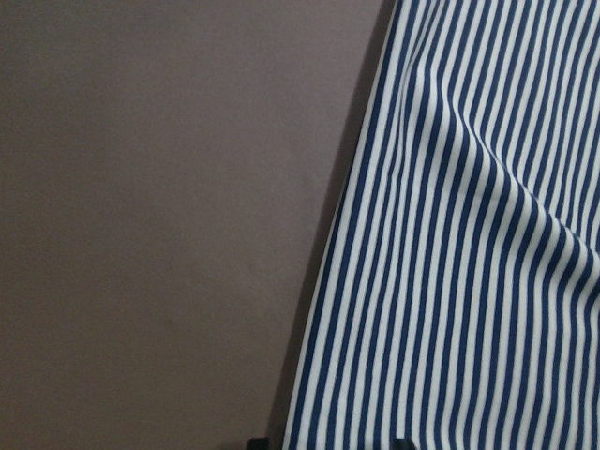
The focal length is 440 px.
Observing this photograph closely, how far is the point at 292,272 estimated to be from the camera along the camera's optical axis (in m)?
0.17

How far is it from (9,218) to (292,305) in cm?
10.2

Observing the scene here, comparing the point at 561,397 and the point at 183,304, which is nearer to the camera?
the point at 183,304

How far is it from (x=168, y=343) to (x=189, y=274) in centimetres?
2.5

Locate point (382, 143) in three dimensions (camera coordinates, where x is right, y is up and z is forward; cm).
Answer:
(3.3, 3.4, 17.5)

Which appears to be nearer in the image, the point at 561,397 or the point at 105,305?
the point at 105,305

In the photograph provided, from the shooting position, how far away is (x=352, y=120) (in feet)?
0.57

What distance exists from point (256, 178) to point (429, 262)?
77mm

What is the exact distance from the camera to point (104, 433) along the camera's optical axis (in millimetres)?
148

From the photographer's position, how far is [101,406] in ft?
0.49

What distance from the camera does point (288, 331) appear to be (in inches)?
6.45

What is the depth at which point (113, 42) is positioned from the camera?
157 mm

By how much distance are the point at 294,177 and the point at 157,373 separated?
0.09 metres

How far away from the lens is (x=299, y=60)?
17.2cm

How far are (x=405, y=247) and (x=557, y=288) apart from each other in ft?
0.24

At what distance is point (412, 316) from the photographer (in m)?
0.17

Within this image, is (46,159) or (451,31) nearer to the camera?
(46,159)

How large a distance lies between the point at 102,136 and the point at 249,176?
0.05 metres

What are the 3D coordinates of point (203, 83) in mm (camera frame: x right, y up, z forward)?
(-36, 54, 163)

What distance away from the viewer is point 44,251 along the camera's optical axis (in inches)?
5.82

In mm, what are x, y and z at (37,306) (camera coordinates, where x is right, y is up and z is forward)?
(-88, -26, 146)
